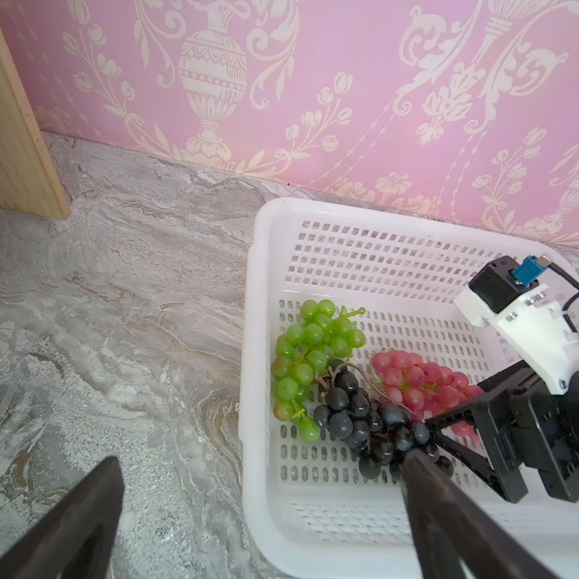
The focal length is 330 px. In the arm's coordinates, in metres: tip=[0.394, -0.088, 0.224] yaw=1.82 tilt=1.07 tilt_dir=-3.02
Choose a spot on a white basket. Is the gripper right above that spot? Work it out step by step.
White basket: pixel (391, 264)
Spot straight below the gripper: (205, 497)
Offset right in the picture ≈ 0.178 m
Offset up in the picture ≈ 0.206 m
Picture right, in the arm's axes = (cos(yaw), sin(yaw)) = (cos(1.82), sin(1.82)) = (-0.247, 0.969)
Picture up, in the arm's axes = (-sin(yaw), cos(yaw)) = (-0.969, -0.247)
Move = offset right × picture right + offset up × picture up = 0.178 × (-0.247, 0.969) + 0.206 × (-0.969, -0.247) = (-0.244, 0.122) m
New position = tip + move = (0.394, -0.088) + (-0.244, 0.122) = (0.150, 0.034) m
Distance to move = √((-0.244)² + 0.122²) = 0.273 m
Lined up (within 0.02 m)? 0.273 ≥ 0.02, so no
